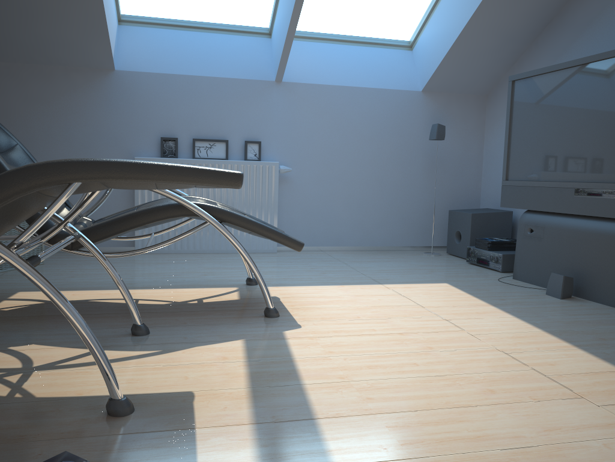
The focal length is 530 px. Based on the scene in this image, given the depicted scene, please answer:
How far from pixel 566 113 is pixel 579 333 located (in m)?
1.58

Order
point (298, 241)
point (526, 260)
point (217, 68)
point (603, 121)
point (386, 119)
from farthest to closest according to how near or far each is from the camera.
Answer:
1. point (386, 119)
2. point (217, 68)
3. point (526, 260)
4. point (603, 121)
5. point (298, 241)

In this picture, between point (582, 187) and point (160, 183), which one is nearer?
point (160, 183)

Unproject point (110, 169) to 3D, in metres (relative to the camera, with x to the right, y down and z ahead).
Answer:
(-0.55, -0.17, 1.48)

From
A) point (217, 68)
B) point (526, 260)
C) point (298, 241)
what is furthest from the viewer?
point (217, 68)

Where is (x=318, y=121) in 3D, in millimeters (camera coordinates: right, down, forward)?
(95, -986, 4794)

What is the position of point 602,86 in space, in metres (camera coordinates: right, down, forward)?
(1.73, -0.85, 3.12)

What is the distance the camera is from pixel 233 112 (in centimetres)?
461

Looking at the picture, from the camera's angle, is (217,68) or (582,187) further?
(217,68)

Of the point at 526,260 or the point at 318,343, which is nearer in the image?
the point at 318,343

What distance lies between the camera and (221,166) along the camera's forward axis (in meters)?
4.51

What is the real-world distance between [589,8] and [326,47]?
217cm

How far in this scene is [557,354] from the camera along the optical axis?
7.03 ft

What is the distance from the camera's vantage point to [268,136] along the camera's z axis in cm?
471

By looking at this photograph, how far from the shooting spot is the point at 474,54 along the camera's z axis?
455 centimetres

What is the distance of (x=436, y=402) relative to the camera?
1.64 meters

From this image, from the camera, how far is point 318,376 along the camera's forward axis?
183cm

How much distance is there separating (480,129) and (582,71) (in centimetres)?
191

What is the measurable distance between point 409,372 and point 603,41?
10.2ft

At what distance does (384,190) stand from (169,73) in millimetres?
2170

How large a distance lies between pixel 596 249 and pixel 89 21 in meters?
3.72

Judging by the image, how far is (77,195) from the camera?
4.40 metres

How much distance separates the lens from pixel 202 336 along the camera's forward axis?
224cm
